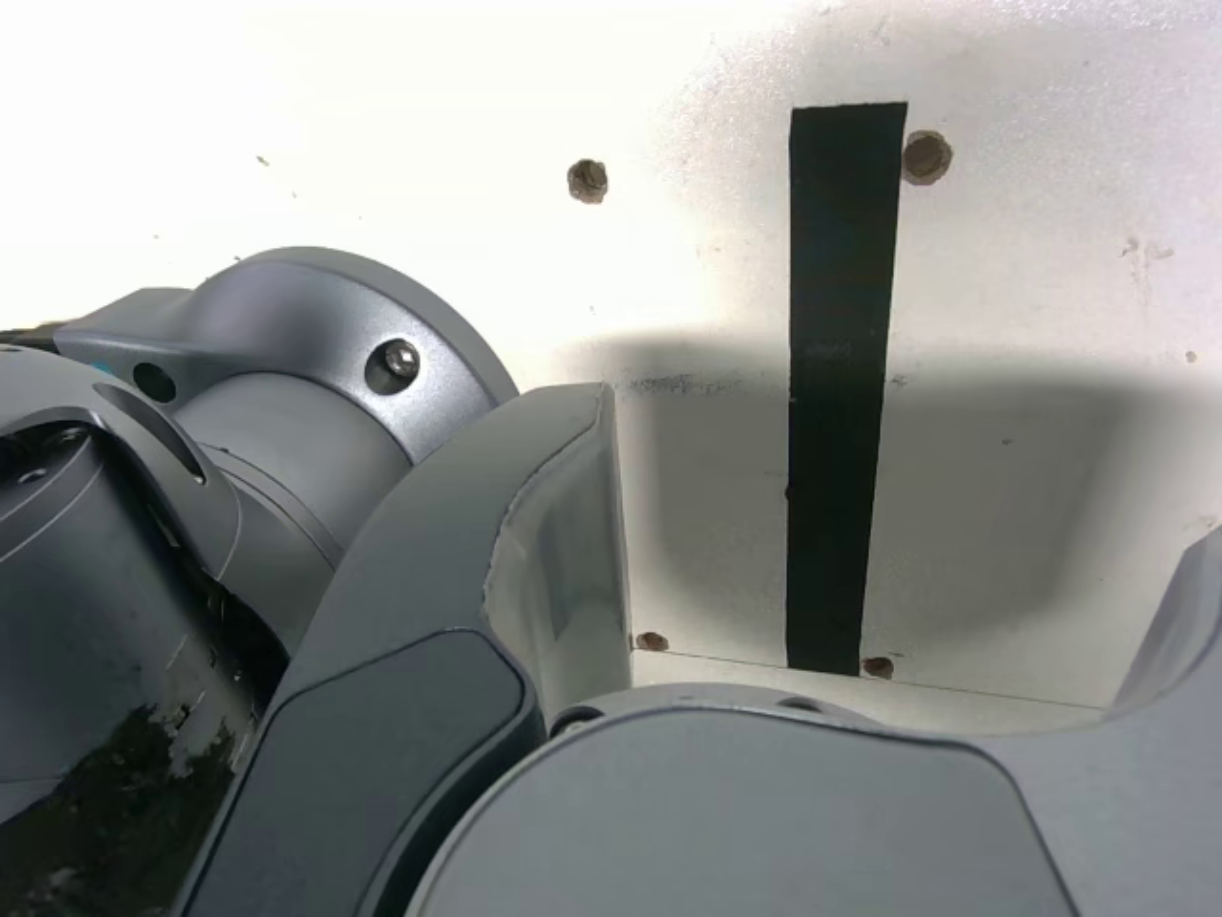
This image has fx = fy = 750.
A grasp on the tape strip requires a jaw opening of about 2.0 cm.
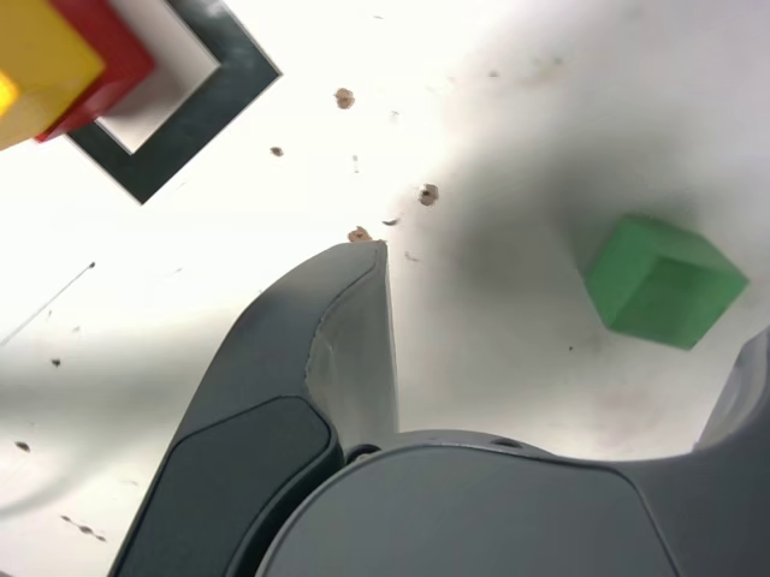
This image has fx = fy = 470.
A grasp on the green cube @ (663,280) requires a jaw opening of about 5.7 cm.
